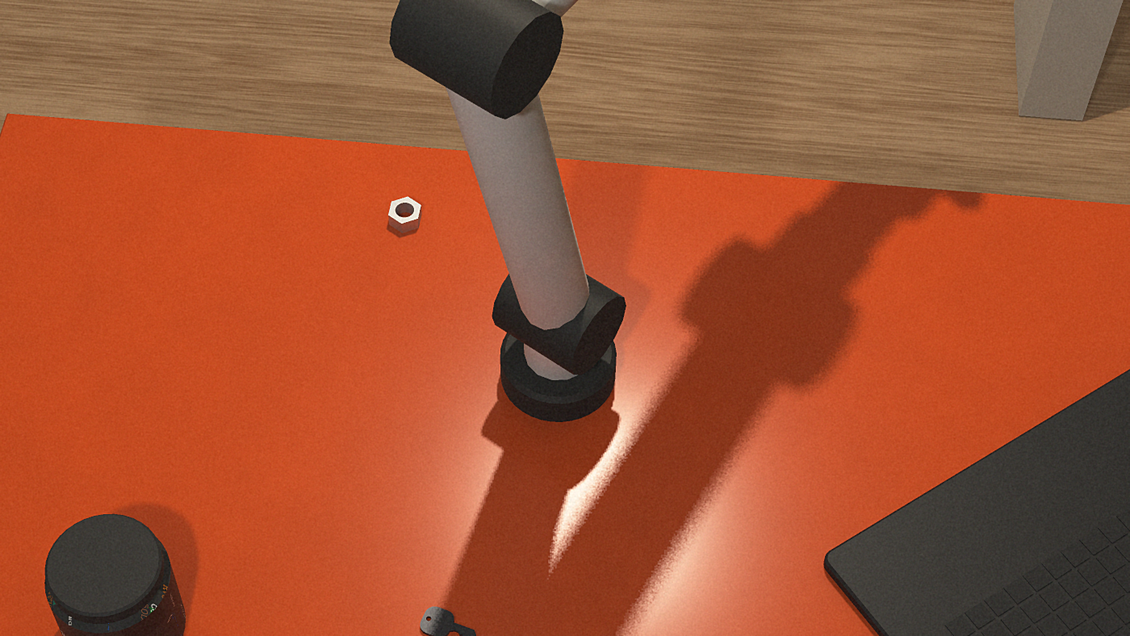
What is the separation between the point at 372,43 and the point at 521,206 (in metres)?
1.55

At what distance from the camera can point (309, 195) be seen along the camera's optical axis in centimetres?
174.5

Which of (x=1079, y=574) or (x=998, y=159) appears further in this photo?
(x=998, y=159)

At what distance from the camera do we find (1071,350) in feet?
5.45

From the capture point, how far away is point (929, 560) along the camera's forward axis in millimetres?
1533

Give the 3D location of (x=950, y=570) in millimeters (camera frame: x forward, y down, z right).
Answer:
(1529, 191, 292)

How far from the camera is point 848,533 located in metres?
1.56

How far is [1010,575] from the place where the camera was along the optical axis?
1527 millimetres

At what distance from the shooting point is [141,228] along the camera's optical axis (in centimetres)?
172.2

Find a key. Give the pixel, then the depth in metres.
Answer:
(442, 623), 1.507 metres

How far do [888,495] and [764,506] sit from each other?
0.10m

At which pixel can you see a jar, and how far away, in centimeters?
(112, 580), 141.4 centimeters

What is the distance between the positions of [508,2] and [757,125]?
5.315ft

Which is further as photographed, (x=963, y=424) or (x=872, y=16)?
(x=872, y=16)

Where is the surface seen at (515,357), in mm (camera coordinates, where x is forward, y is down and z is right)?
(1608, 31, -40)

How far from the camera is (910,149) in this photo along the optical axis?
9.020ft

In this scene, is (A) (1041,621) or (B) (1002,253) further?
(B) (1002,253)

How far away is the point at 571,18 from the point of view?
2881 mm

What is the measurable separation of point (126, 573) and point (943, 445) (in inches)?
25.35
